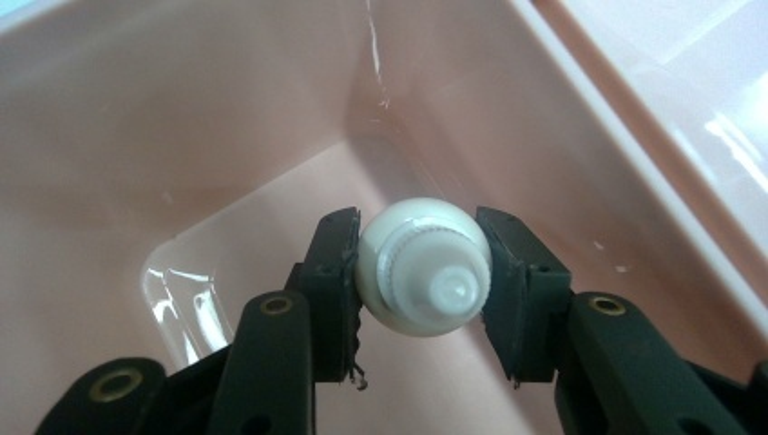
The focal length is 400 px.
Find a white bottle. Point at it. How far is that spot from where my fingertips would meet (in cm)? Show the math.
Where the fingertips would meet: at (414, 240), depth: about 11.2 cm
White bottle: at (422, 270), depth: about 7.7 cm
Forward = object depth - fingertip depth = 7.7 - 11.2 = -3.5 cm
Right of the fingertips: about -0.1 cm
Down from the fingertips: about 0.4 cm
Total distance = sqrt(forward^2 + right^2 + down^2) = sqrt((-3.5)^2 + (-0.1)^2 + 0.4^2) = 3.5 cm
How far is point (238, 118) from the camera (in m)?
0.138
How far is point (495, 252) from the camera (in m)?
0.087
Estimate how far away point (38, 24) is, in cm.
7.7
